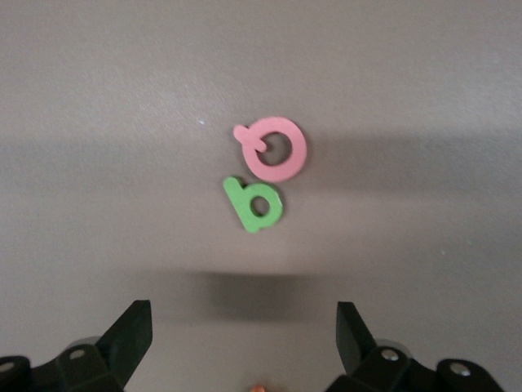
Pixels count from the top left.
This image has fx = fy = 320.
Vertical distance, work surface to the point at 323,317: 0.0 cm.
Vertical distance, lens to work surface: 17.1 cm.
